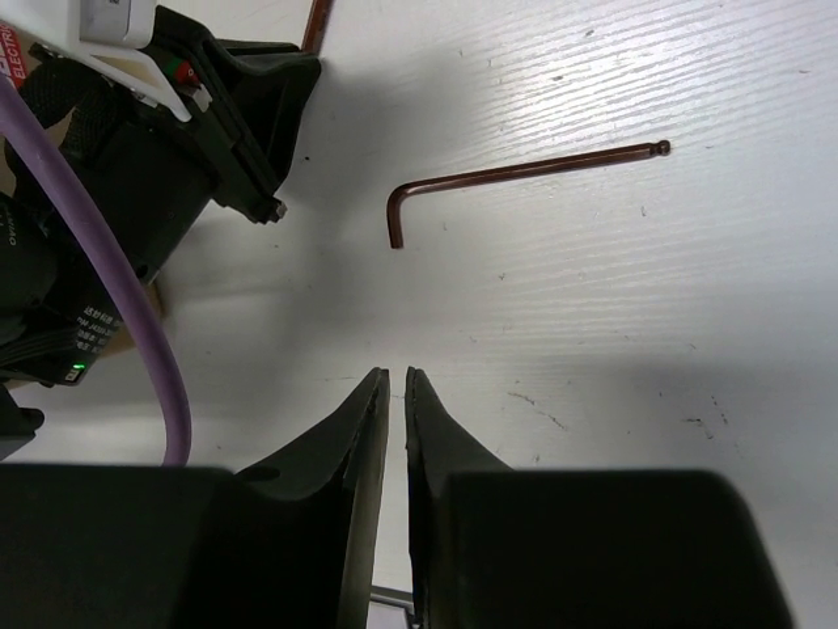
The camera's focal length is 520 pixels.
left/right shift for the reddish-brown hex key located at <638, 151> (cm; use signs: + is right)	+10
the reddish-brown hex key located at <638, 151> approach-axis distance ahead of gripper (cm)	12
